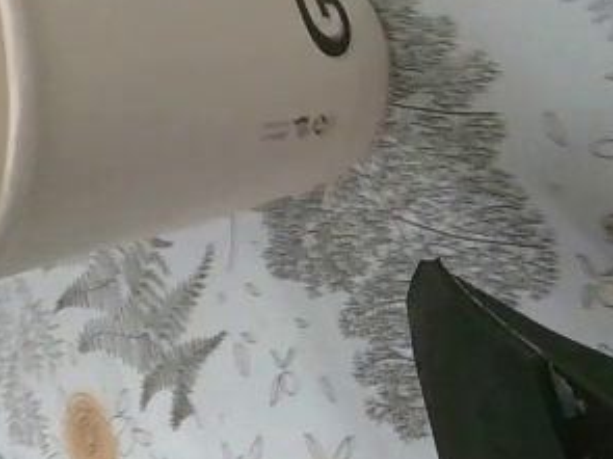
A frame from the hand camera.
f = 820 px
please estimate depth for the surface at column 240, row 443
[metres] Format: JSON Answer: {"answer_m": 0.264}
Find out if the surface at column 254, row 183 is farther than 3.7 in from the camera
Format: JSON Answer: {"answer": true}
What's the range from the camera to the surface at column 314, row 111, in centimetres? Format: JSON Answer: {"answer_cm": 18.4}
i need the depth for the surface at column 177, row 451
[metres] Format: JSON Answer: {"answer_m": 0.288}
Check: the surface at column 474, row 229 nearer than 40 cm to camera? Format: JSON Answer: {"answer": true}
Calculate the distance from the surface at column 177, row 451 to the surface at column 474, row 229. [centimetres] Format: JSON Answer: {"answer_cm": 14.6}
